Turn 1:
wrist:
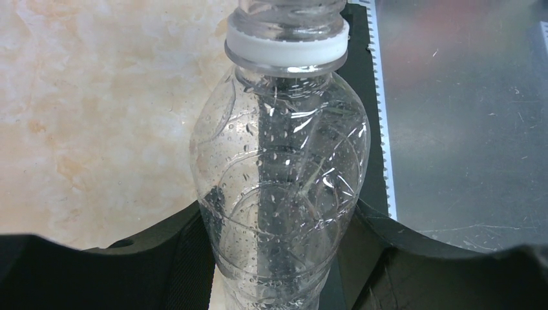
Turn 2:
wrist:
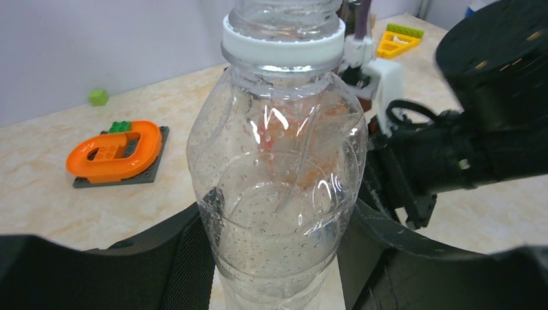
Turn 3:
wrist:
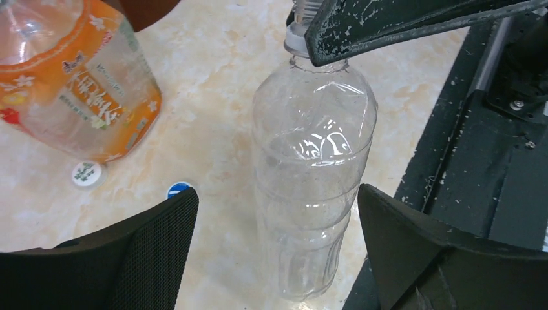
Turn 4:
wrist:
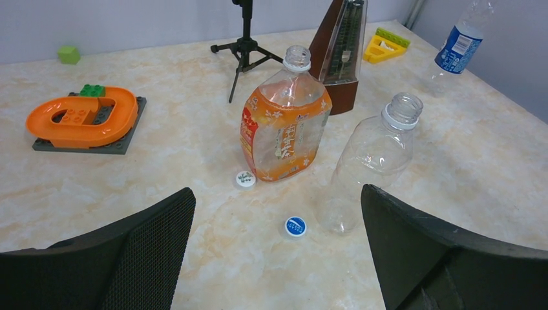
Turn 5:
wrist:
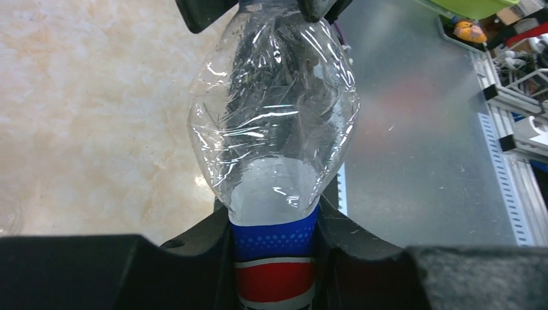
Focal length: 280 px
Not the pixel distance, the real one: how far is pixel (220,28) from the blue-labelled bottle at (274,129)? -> Roughly 36.3 cm.
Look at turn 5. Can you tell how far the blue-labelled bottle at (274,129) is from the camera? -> Somewhere near 8.8 cm.
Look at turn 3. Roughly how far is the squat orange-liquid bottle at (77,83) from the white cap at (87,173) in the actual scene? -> About 11.2 cm apart.
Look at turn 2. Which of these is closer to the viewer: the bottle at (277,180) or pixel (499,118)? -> The bottle at (277,180), by the look of it.
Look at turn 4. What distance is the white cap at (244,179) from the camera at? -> Roughly 40.9 cm from the viewpoint.
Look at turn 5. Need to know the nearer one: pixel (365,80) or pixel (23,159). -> Should be pixel (23,159).
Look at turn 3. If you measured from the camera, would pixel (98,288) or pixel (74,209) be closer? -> Should be pixel (98,288).
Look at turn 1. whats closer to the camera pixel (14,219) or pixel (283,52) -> That's pixel (283,52).
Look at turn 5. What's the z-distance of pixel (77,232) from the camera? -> The camera is 24.4 cm from pixel (77,232).
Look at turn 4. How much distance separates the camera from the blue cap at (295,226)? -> About 36.6 cm.
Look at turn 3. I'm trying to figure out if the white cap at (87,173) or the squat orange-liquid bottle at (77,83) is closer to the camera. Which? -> The squat orange-liquid bottle is nearer the lens.
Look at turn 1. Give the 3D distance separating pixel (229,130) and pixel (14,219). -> Just about 26.4 cm.
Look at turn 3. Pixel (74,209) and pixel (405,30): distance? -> Best guess: 32.6 cm.
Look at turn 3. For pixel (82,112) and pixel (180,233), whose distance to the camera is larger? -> Pixel (82,112).
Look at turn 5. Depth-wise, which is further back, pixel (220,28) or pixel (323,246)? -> Pixel (220,28).
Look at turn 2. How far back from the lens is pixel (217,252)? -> Estimated at 9.9 cm.
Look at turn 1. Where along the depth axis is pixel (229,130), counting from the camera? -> 8.8 cm or so.
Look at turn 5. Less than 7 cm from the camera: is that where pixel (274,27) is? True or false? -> false
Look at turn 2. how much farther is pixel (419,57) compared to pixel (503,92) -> Pixel (419,57) is 53.3 cm farther back.
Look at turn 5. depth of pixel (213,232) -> I'd estimate 8.4 cm.
